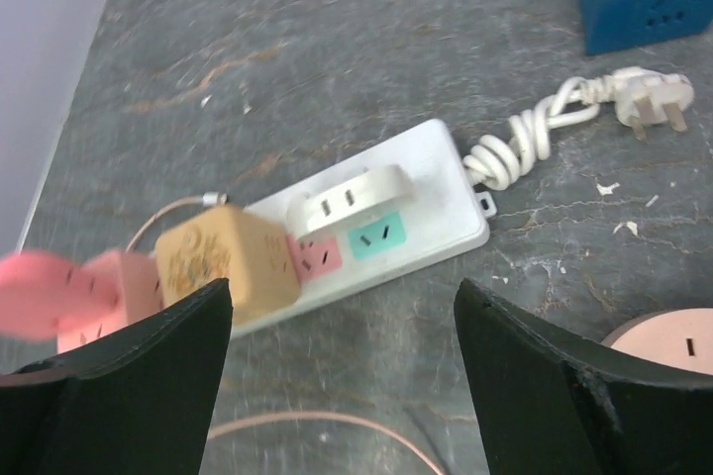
> Going sideways, which direction moves the gripper toward the white power strip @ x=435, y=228: right or left?
right
> In the image, to move the plug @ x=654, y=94 to the white power strip, is the direction down or up?
down
> For a robot that picked up the white power strip, which way would it carry it to reach the plug, left or right in the frame?
right
